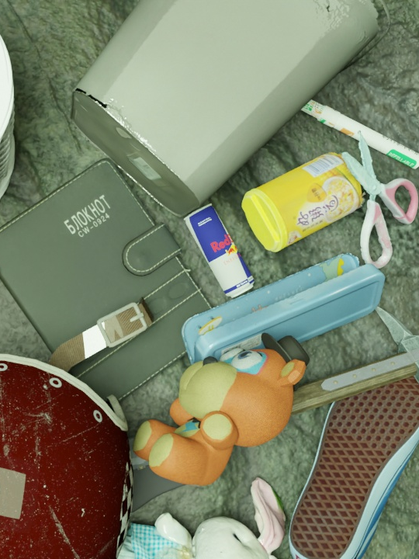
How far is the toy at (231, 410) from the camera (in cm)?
62.9
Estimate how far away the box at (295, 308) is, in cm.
71.3
